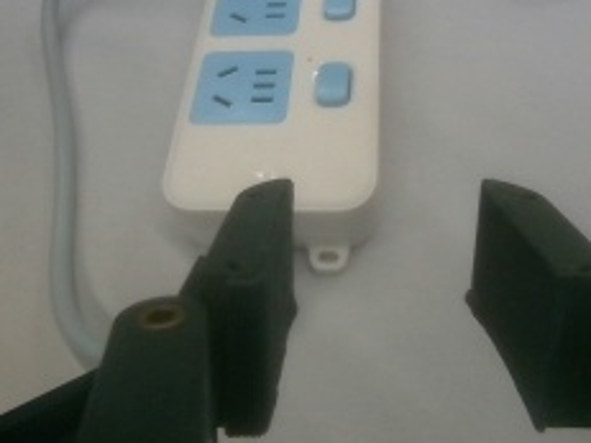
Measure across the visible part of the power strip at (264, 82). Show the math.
True span ≈ 6.9 cm
Endpoints: (188, 80), (377, 85)
Span in pixels = √((377 - 188)² + (85 - 80)²) = 189 px
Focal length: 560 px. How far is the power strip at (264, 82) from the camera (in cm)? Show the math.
Depth = focal length · true span / span in pixels = 560 · 6.9 / 189 = 20.4 cm
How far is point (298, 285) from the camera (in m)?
0.19
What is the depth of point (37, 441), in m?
0.06
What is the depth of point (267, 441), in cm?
16.7
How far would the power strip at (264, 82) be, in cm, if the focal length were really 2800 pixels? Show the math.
Depth = focal length · true span / span in pixels = 2800 · 6.9 / 189 = 102.2 cm
